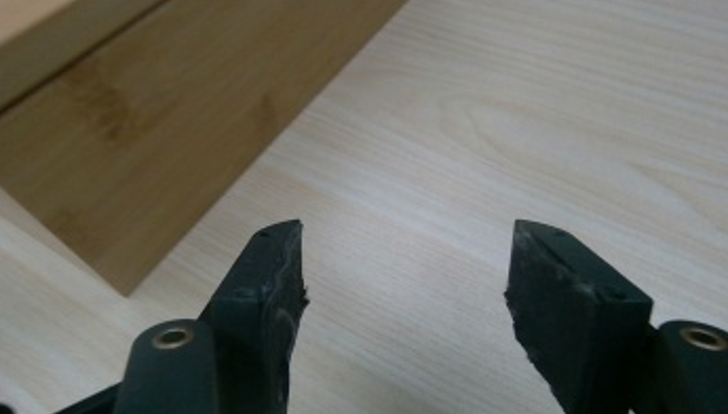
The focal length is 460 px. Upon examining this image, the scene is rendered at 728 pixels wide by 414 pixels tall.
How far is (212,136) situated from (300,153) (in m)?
0.040

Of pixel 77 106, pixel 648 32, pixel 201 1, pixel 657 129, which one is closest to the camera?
pixel 77 106

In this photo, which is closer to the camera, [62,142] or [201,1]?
[62,142]

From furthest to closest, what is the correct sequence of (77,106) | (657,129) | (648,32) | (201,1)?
(648,32) > (657,129) > (201,1) > (77,106)

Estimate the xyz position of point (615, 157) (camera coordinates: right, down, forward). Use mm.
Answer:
(100, -20, 183)

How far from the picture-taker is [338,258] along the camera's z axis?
6.35 inches

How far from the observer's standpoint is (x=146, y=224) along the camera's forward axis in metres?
0.151

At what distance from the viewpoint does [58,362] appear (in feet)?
0.466

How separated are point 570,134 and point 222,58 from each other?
0.140 m

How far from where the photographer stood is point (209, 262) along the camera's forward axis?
0.162 m

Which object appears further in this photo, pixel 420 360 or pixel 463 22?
pixel 463 22

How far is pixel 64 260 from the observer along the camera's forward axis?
0.165 m

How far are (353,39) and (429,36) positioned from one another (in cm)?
4.2

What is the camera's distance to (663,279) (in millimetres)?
150

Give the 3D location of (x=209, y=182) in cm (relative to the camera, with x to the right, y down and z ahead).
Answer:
(-5.7, -0.9, 17.1)

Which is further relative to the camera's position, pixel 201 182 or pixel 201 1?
pixel 201 182

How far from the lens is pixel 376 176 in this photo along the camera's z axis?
18.3 centimetres

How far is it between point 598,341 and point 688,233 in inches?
4.83

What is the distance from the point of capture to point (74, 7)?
10.5cm

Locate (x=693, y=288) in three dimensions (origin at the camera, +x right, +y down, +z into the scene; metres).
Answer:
(0.108, 0.027, 0.148)

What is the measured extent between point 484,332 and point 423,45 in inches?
5.95

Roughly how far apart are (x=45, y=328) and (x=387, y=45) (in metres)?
0.188

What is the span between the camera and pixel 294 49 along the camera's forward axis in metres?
0.185
